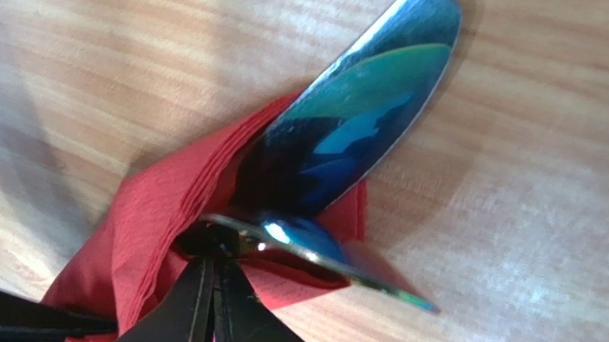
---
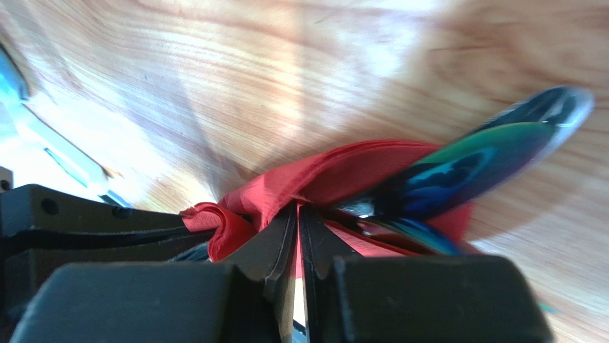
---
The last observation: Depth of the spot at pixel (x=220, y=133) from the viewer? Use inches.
6.4
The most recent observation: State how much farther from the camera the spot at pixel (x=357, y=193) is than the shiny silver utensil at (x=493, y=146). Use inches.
1.6
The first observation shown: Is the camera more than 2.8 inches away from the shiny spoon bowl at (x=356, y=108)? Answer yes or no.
Yes
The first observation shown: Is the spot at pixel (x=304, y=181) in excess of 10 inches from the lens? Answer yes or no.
No
